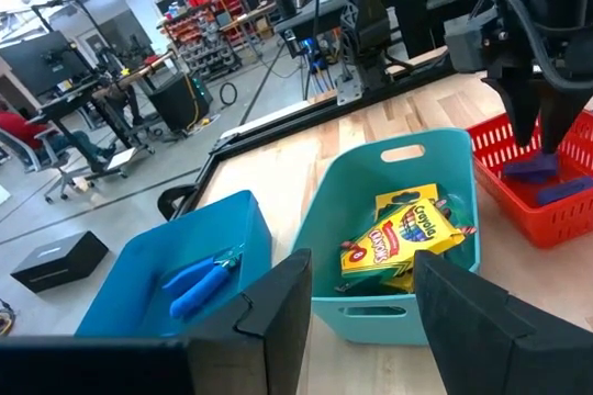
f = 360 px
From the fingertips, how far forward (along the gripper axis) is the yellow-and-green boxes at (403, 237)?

173 millimeters.

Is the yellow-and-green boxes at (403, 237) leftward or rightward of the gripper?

Right.

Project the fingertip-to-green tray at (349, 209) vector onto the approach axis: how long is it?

259 millimeters.

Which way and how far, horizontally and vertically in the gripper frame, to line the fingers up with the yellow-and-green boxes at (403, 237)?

50 millimeters right; 76 millimeters down.

